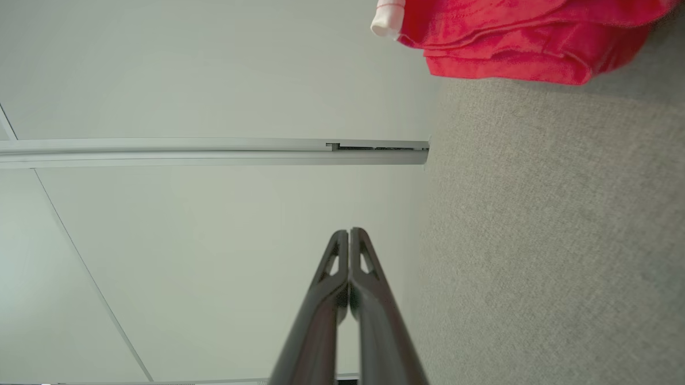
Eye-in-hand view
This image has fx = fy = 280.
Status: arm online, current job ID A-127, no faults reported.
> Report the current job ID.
The current job ID is A-127.
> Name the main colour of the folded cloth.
The folded cloth is mainly red.
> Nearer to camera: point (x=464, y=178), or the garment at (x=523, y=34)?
the garment at (x=523, y=34)
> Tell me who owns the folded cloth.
I can't tell from the photo who owns the folded cloth.
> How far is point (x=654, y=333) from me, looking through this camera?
around 4.1 inches
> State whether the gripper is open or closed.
The gripper is closed, with its fingertips together.
